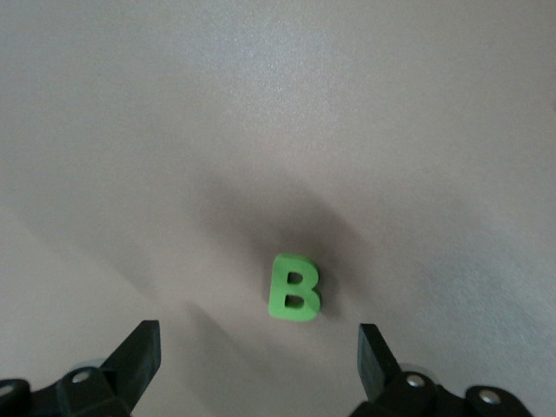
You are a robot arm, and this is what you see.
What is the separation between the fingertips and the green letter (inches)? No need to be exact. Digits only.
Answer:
1
